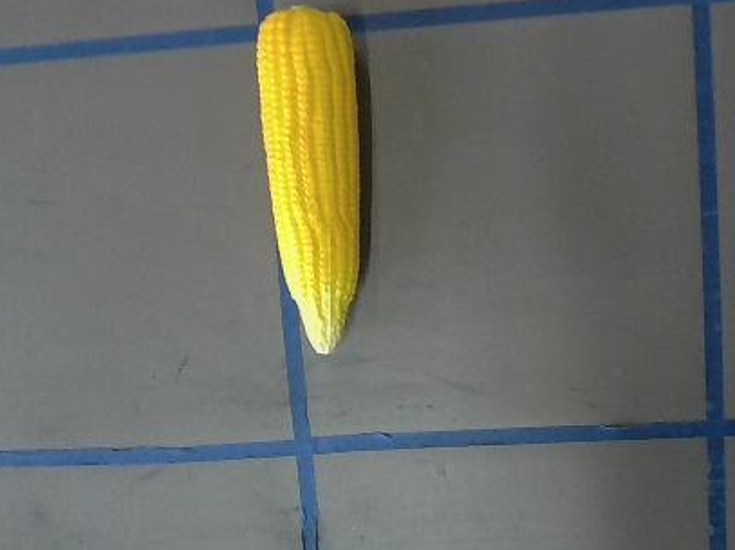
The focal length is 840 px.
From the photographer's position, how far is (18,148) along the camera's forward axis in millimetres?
514

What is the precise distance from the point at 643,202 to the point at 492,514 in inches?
7.86

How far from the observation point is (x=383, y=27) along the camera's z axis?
1.567ft

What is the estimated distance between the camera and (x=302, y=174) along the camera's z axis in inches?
17.59

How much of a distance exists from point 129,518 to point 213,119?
246 millimetres

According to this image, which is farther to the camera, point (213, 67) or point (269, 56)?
point (213, 67)

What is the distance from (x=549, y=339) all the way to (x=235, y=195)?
0.655 feet

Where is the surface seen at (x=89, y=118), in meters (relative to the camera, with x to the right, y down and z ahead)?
(-0.161, -0.090, 0.506)

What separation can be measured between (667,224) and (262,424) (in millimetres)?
261

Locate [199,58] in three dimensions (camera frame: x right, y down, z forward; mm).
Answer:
(-95, -123, 495)

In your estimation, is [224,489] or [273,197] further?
[224,489]

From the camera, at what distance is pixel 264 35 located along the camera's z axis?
0.450 meters

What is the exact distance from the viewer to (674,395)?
1.507 ft

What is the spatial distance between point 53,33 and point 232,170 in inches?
5.09

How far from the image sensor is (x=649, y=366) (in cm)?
46.1

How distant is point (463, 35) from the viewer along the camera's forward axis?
470 millimetres

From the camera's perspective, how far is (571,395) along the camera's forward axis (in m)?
0.469

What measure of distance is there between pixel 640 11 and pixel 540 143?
8.7 centimetres

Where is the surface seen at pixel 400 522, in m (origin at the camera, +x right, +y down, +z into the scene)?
(0.019, 0.147, 0.488)

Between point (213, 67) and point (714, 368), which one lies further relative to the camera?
point (213, 67)

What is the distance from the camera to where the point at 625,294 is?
1.514 ft
